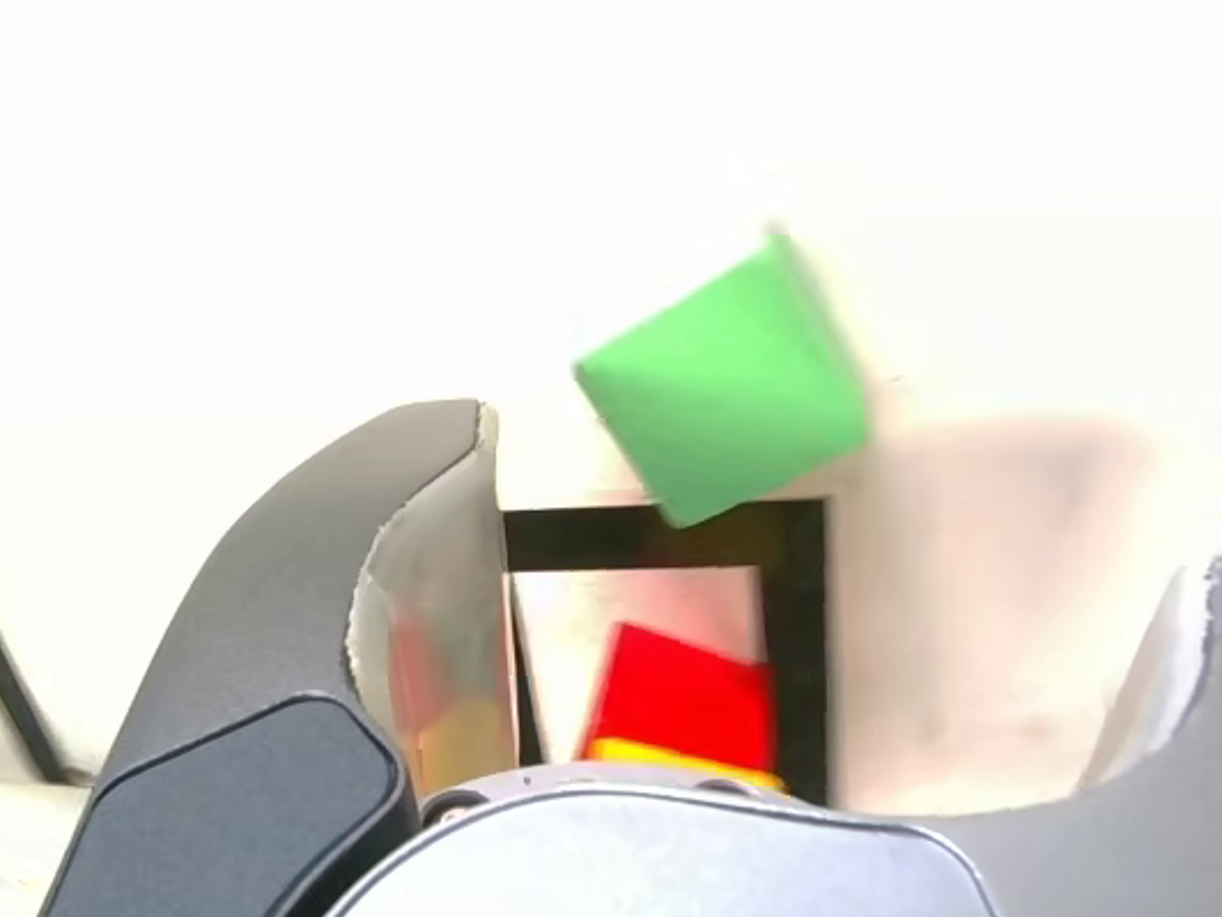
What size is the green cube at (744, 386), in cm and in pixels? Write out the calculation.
Actual size: about 4.3 cm
Opposite edges: (630, 460), (833, 329)
Apparent size = sqrt((833 - 630)^2 + (460 - 329)^2) = 242 px
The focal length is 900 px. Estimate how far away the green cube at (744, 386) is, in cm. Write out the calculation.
Distance from the camera = focal length * actual size / apparent size = 900 * 4.3 / 242 = 16.0 cm
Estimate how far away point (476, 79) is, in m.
0.186
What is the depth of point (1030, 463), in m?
0.191
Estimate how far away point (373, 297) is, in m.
0.214
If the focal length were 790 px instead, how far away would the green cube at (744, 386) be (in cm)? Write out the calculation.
Distance from the camera = focal length * actual size / apparent size = 790 * 4.3 / 242 = 14.0 cm
